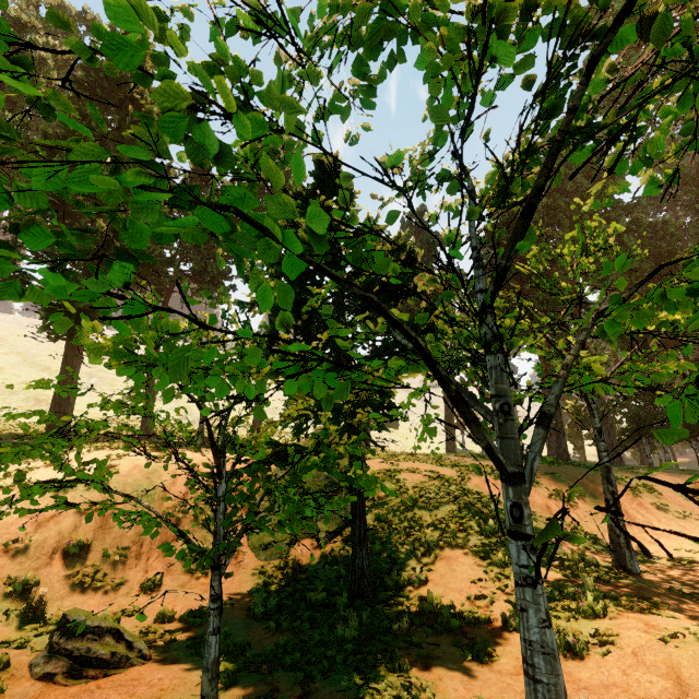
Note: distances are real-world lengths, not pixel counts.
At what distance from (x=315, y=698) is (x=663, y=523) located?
62.6 feet

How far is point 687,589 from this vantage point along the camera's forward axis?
9.66 meters

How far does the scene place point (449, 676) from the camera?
18.8 feet

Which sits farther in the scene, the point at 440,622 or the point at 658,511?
the point at 658,511

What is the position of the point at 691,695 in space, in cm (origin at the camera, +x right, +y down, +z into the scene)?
(460, 464, 469)

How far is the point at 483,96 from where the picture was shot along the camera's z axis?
12.3 feet

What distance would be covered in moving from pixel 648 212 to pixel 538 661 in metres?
64.2

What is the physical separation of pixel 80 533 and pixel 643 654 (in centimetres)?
1394

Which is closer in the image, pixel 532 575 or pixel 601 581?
pixel 532 575

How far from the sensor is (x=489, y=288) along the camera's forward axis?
282 cm

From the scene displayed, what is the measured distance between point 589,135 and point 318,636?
940 cm

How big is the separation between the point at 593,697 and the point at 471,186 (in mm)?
7248

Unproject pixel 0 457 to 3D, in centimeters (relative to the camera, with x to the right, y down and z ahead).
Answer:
(-270, 83, 270)

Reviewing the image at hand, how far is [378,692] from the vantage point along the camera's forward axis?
5281mm

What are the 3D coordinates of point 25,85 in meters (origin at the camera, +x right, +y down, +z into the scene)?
(-0.78, -0.63, 0.84)

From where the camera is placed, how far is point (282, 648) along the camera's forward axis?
6.82 m

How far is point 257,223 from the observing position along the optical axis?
5.91 ft

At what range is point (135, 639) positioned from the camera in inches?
254

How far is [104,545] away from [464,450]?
5388cm

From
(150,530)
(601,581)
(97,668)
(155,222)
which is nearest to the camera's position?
(155,222)

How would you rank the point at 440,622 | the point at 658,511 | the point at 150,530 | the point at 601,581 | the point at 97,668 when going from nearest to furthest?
the point at 150,530 < the point at 97,668 < the point at 440,622 < the point at 601,581 < the point at 658,511

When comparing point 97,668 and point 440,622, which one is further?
point 440,622

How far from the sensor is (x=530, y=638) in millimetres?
2213
